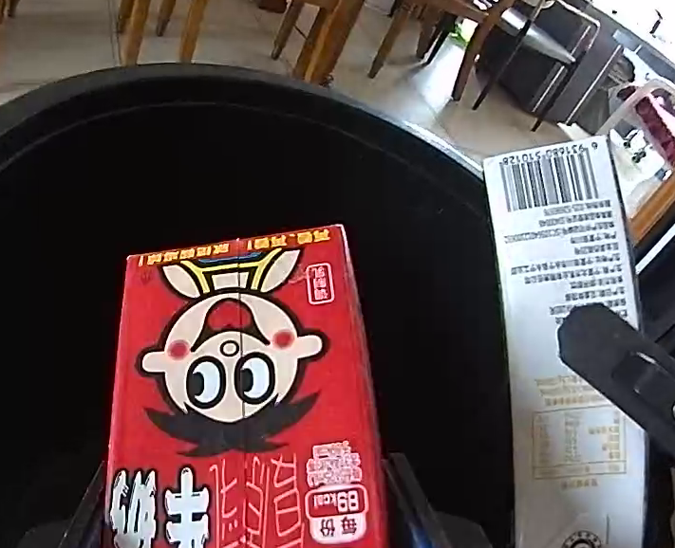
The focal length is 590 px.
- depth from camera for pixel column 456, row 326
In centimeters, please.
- 29.9 cm
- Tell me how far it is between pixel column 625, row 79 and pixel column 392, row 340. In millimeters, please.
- 3313 mm
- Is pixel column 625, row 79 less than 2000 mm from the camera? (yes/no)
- no
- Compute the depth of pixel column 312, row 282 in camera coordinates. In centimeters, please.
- 12.2 cm
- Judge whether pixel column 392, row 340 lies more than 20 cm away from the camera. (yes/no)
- yes
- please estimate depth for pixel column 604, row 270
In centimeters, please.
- 17.0 cm
